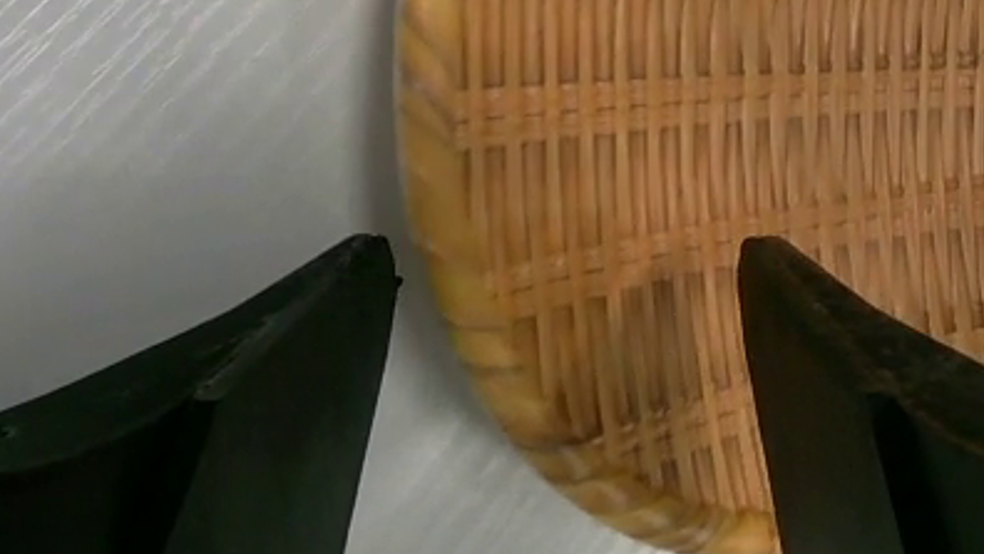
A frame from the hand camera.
**Gripper needs to go left or right to reach the orange-brown plate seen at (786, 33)? Reply in plain English.**
It's right for the orange-brown plate.

**The orange-brown plate: how far in front of the fingers, along the direction the hand points? Reply in plain English.**
42 millimeters from the fingertips.

